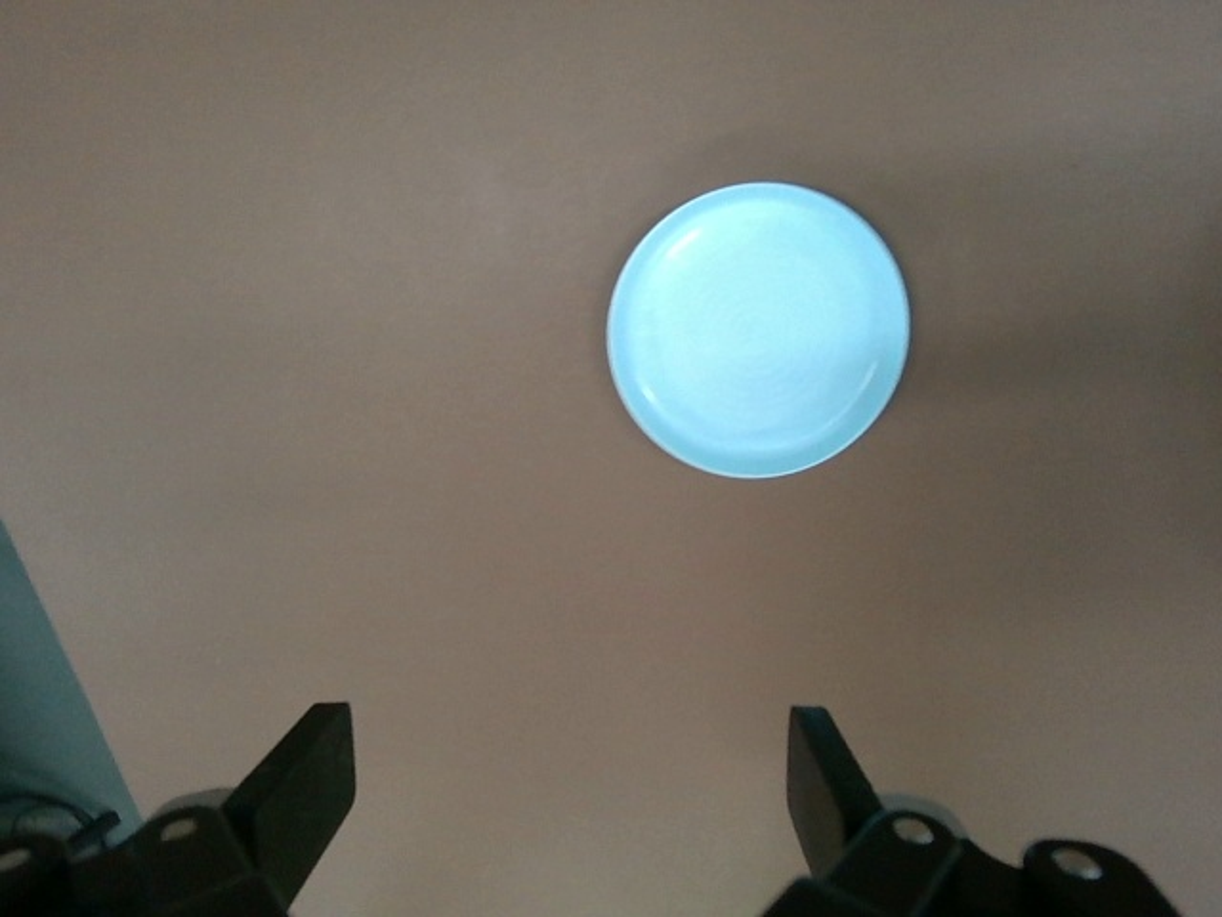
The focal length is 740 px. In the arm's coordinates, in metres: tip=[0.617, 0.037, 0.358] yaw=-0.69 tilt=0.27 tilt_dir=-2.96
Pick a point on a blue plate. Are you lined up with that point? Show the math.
Blue plate: at (757, 323)
Going straight down, the gripper lands at: (693, 405)
Gap right in the image ≈ 0.041 m
Gap up in the image ≈ 0.056 m
Image right, in the arm's axes = (cos(yaw), sin(yaw)) = (cos(-0.69), sin(-0.69)) = (0.771, -0.637)
Image up, in the arm's axes = (-sin(yaw), cos(yaw)) = (0.637, 0.771)
Move = gap right · image right + gap up · image up = 0.041 · (0.771, -0.637) + 0.056 · (0.637, 0.771) = (0.067, 0.017) m
Target = tip + move = (0.617, 0.037) + (0.067, 0.017) = (0.684, 0.054) m
Length of the move = √(0.067² + 0.017²) = 0.069 m
Lined up (within 0.02 m)? 0.069 ≥ 0.02, so no
